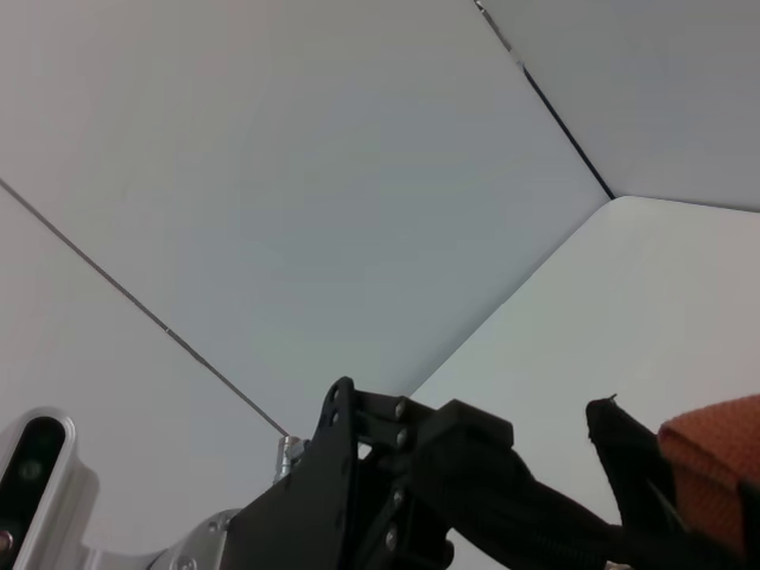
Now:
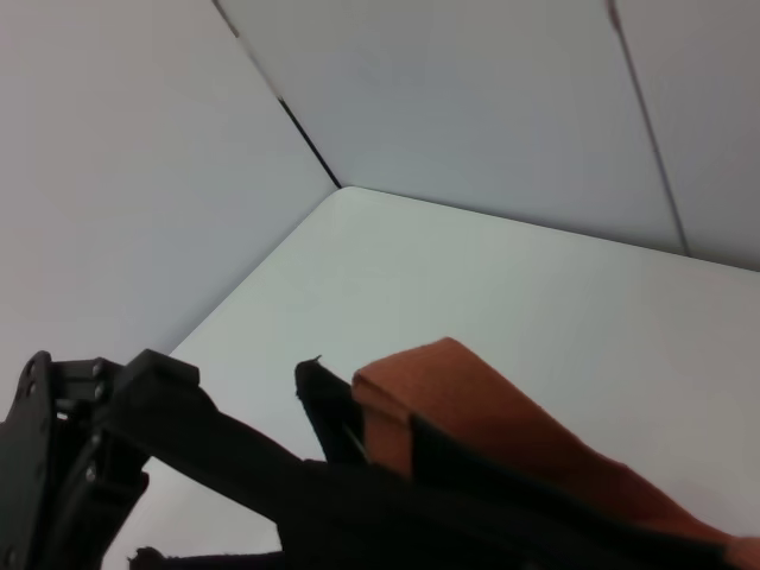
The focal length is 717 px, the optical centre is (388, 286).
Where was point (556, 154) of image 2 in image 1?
out of view
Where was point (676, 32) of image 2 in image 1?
out of view
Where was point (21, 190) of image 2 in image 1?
[307, 224]
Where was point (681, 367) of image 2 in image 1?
out of view
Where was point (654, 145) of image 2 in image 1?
out of view
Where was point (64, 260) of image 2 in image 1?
[341, 288]
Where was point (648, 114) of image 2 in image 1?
out of view
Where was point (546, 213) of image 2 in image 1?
out of view
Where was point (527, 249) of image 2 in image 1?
out of view
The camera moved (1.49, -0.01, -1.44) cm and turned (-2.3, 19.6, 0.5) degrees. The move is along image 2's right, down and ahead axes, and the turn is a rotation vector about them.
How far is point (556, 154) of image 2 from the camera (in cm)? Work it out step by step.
In image 1: out of view, so can't triangulate
Depth by eye ~ 49.9 cm
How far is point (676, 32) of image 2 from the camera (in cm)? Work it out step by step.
In image 1: out of view, so can't triangulate
Depth by eye ~ 35.7 cm
